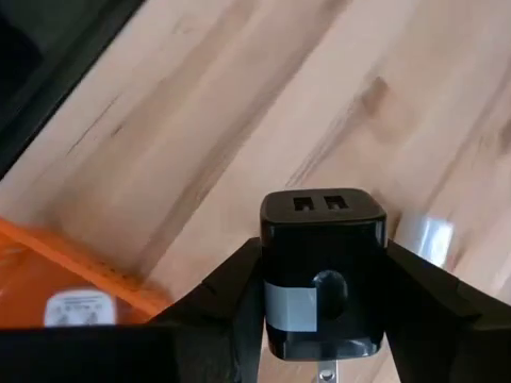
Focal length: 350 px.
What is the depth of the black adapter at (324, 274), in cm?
8.9
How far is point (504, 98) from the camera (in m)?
0.260
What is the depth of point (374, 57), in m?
0.236
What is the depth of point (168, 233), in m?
0.211
